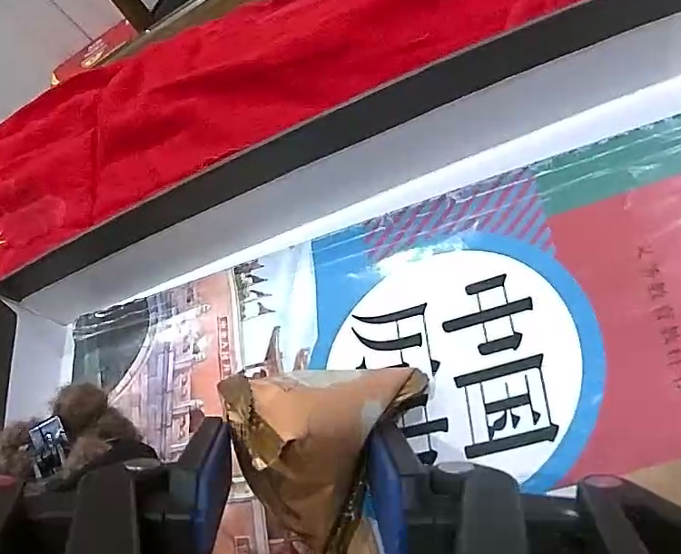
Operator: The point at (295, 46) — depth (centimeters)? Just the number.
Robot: 27.6
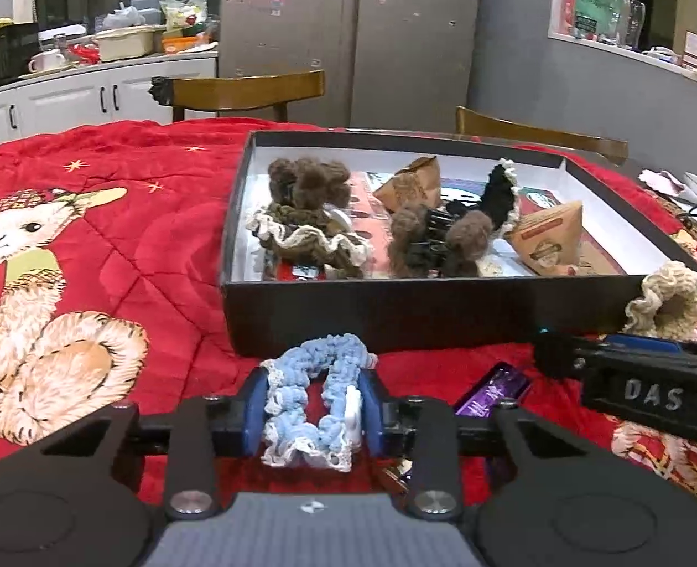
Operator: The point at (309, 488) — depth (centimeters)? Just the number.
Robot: 13.5
